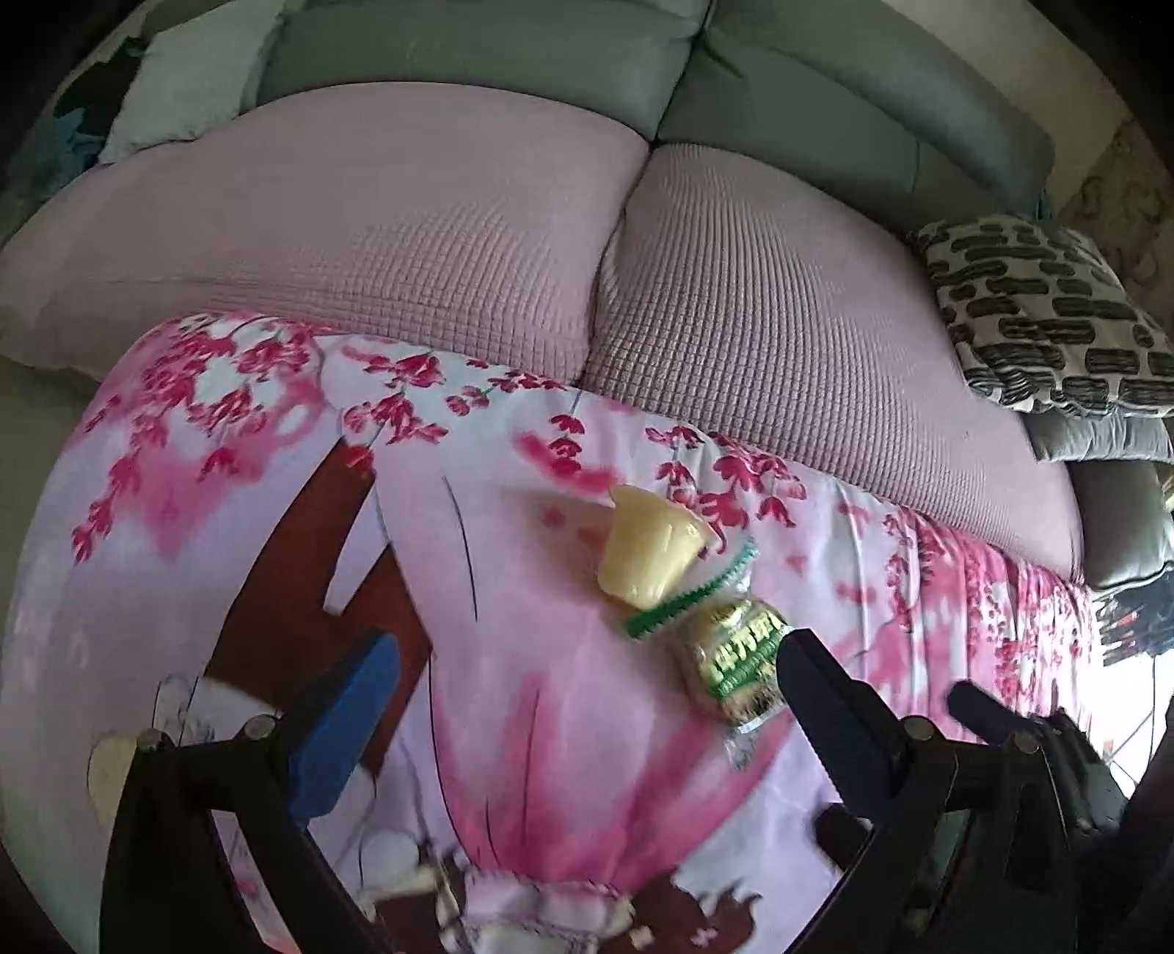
Compute the depth of the pink printed cloth in camera coordinates. No need to be exact.

About 15 centimeters from the camera.

Tell me the distance from the viewpoint to the pale yellow jelly cup. No need to be exact.

The pale yellow jelly cup sits about 16 centimeters away.

The pale yellow jelly cup at (654, 555) from the pink printed cloth at (514, 734), distance? No need to be exact.

Best guess: 8 centimeters.

Not the length, the width: how wide is the pale yellow jelly cup? No need to be exact.

Maybe 3 centimeters.

